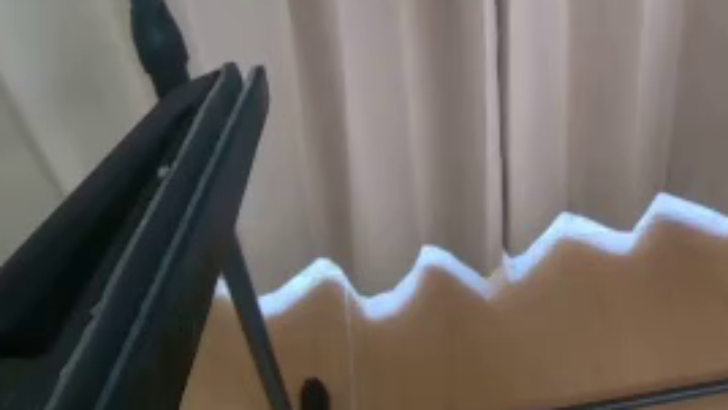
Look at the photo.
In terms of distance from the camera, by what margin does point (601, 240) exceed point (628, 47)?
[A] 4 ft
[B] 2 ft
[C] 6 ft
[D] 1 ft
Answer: [D] 1 ft
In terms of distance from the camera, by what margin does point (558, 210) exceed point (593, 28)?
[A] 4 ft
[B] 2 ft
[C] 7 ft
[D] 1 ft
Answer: [D] 1 ft
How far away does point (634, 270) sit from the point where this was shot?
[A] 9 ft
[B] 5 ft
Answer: [B] 5 ft
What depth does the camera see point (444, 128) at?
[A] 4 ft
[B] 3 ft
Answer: [A] 4 ft
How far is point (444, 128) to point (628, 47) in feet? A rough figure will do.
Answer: 1 ft
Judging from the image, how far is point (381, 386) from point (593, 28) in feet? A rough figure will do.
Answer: 2 ft
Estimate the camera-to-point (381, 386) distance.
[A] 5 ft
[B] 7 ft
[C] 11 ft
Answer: [A] 5 ft
